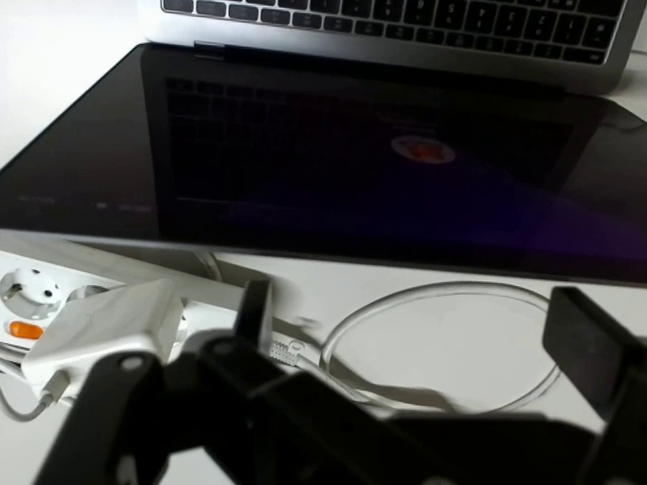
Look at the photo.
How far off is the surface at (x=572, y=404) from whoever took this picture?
It's 46.8cm away.
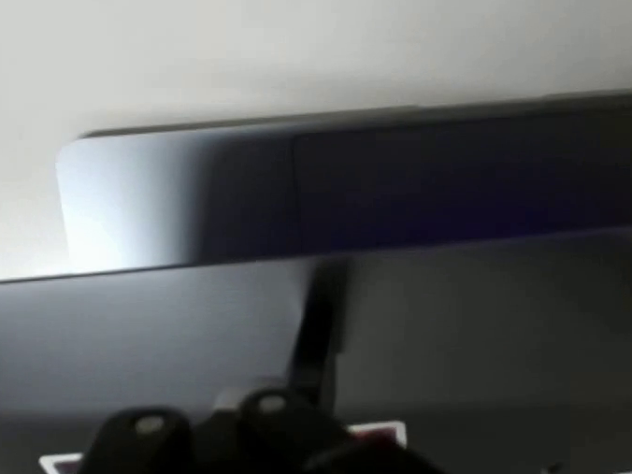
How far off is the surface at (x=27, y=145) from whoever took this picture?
It's 26.2cm away.
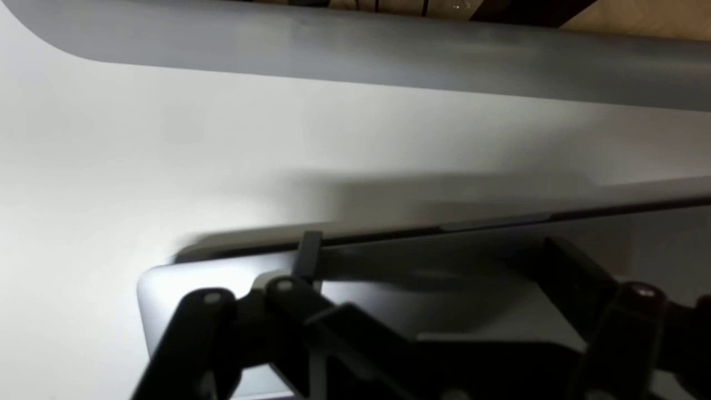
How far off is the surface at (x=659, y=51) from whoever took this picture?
It's 17.7cm away.
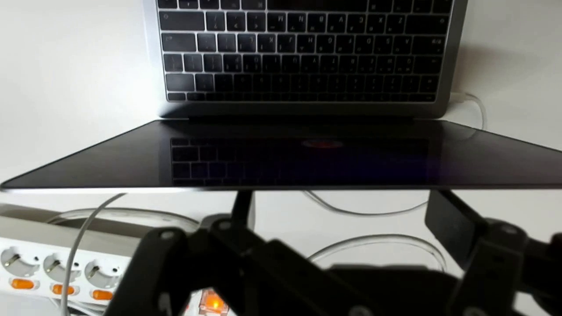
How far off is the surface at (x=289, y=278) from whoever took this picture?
It's 8.3cm away.
